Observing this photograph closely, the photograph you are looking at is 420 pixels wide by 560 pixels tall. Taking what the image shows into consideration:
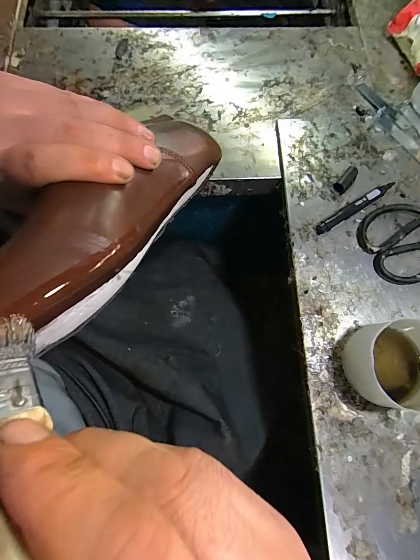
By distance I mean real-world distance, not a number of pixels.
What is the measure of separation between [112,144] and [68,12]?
65.9cm

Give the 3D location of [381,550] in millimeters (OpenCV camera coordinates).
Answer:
(177, 279, 296)

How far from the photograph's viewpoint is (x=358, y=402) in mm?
332

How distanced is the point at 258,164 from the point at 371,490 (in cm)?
42.5

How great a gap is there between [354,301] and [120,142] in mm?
322

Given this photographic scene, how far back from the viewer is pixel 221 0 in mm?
604

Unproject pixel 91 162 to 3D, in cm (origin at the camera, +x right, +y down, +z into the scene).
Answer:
(-6.4, -6.3, 15.8)

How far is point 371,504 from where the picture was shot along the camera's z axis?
12.11 inches

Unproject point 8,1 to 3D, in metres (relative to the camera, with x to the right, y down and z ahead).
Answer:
(-0.353, -0.487, 0.521)

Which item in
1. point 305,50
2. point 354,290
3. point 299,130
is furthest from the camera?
point 305,50

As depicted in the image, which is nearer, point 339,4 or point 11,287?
point 11,287

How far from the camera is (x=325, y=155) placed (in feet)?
1.392

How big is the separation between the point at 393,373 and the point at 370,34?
56.3cm

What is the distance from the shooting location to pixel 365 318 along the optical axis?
1.183 feet

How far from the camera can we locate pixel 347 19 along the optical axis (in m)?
0.569

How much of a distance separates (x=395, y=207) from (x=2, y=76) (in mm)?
425

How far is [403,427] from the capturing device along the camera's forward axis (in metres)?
0.326

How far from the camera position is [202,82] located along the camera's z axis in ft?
1.537

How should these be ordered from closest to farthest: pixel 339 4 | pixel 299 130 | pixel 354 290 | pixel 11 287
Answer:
pixel 11 287
pixel 354 290
pixel 299 130
pixel 339 4

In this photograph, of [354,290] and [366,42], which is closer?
[354,290]

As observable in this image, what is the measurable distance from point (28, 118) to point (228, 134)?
330 millimetres

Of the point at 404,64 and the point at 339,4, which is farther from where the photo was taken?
the point at 339,4

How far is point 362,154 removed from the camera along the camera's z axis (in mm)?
425
